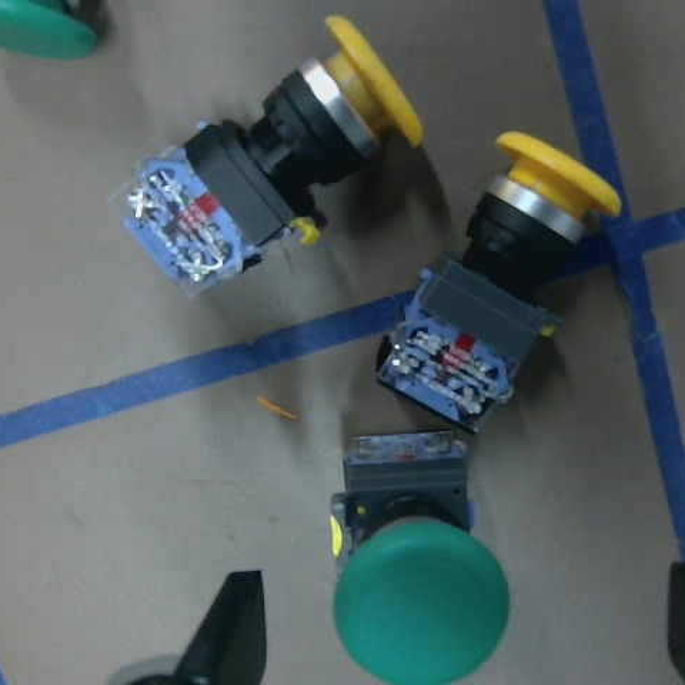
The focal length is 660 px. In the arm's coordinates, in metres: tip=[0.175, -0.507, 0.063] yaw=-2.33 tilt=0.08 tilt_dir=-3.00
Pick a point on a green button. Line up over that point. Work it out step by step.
Green button: pixel (423, 598)
Spot straight below the gripper: (460, 582)
Error right in the picture ≈ -0.010 m
Error up in the picture ≈ 0.007 m (as if seen from straight overhead; perspective puts the point's pixel below the landing spot)
Picture right, in the arm's axes = (cos(yaw), sin(yaw)) = (cos(-2.33), sin(-2.33)) = (-0.688, -0.725)
Picture up, in the arm's axes = (-sin(yaw), cos(yaw)) = (0.725, -0.688)
Move = error right × picture right + error up × picture up = -0.010 × (-0.688, -0.725) + 0.007 × (0.725, -0.688) = (0.012, 0.002) m
New position = tip + move = (0.175, -0.507) + (0.012, 0.002) = (0.187, -0.505) m
Length of the move = √(0.012² + 0.002²) = 0.012 m
Lined up to begin with (within 0.02 m)? 0.012 < 0.02, so yes
